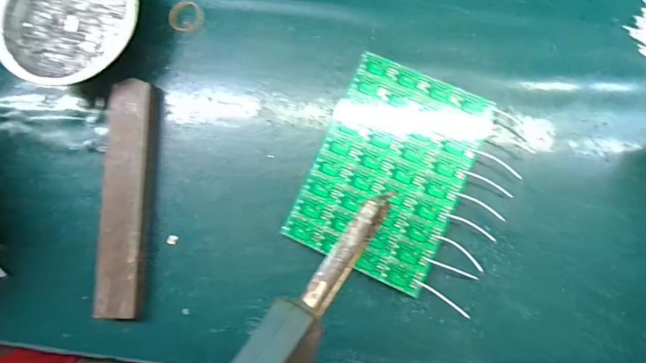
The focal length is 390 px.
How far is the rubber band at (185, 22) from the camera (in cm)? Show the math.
Edge pixels: (167, 17), (204, 17)
Real span ≈ 3.4 cm
Span in the image = 204 - 167 = 37 px
Distance from the camera = focal length × real span / span in the image = 390 × 3.4 / 37 = 35.8 cm
